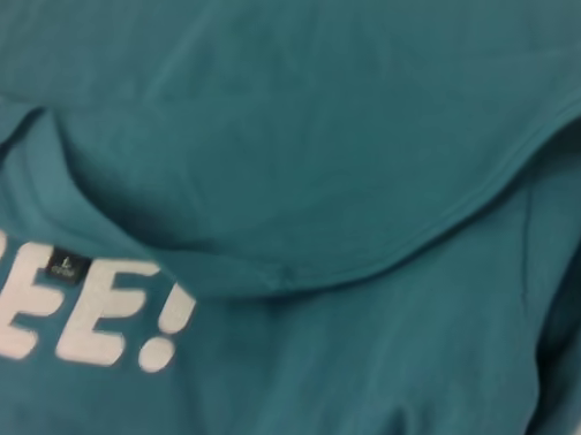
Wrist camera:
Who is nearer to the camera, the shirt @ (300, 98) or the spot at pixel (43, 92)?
It's the shirt @ (300, 98).
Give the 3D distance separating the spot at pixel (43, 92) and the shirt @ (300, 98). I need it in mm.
Around 145 millimetres.
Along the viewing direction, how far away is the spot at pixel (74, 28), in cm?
The depth is 38.6 centimetres.
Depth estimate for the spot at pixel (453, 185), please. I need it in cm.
Depth: 26.7 centimetres.
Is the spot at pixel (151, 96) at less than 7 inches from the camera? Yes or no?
no
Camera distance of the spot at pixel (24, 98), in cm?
Its depth is about 36.6 centimetres.
